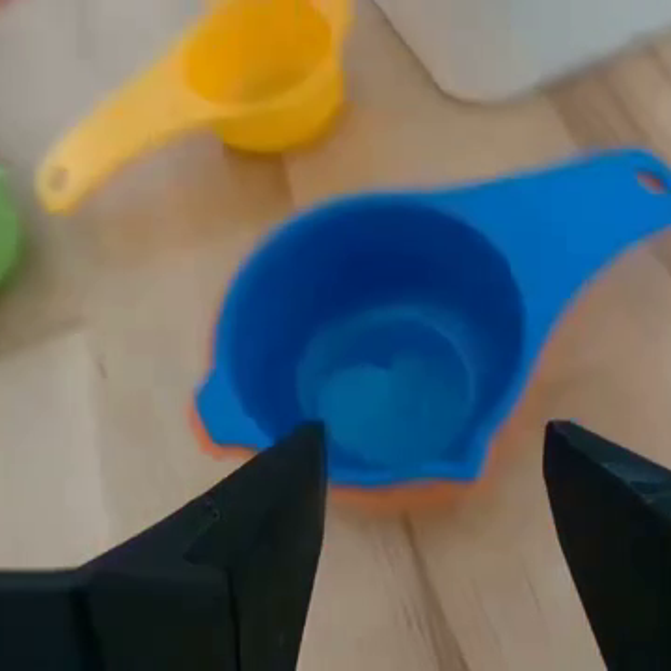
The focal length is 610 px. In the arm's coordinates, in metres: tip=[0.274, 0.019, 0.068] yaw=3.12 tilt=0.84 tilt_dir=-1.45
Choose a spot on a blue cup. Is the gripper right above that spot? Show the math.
Blue cup: pixel (375, 355)
Spot straight below the gripper: (462, 527)
Gap right in the picture ≈ -0.026 m
Gap up in the picture ≈ 0.055 m
Picture right, in the arm's axes = (cos(yaw), sin(yaw)) = (cos(3.12), sin(3.12)) = (-1.000, 0.022)
Picture up, in the arm's axes = (-sin(yaw), cos(yaw)) = (-0.022, -1.000)
Move = gap right · picture right + gap up · picture up = -0.026 · (-1.000, 0.022) + 0.055 · (-0.022, -1.000) = (0.025, -0.056) m
Goal = tip + move = (0.274, 0.019) + (0.025, -0.056) = (0.299, -0.037) m
Length of the move = √(0.025² + (-0.056)²) = 0.061 m
Lined up (within 0.02 m)? 0.061 ≥ 0.02, so no
